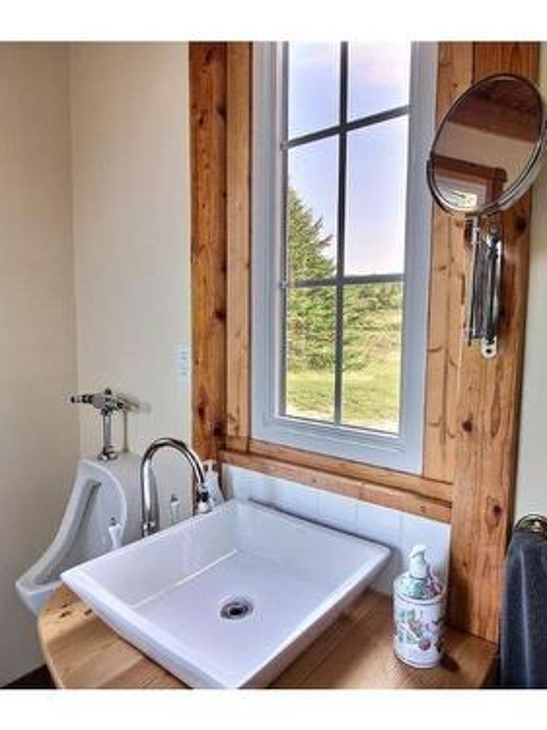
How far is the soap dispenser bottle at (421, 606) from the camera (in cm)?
67.6
